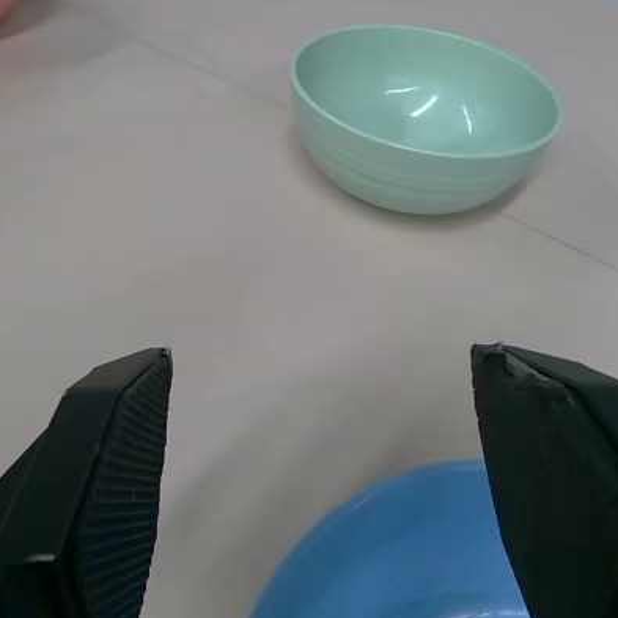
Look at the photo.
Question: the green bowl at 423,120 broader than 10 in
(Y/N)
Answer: N

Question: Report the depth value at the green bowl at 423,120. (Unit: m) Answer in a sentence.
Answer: Looking through the camera, the green bowl at 423,120 is about 0.353 m away.

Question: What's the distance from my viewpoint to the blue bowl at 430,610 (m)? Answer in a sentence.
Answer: The blue bowl at 430,610 is at a depth of 0.171 m.

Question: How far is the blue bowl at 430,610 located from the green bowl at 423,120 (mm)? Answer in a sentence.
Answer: The Euclidean distance from the blue bowl at 430,610 to the green bowl at 423,120 measures 266 mm.

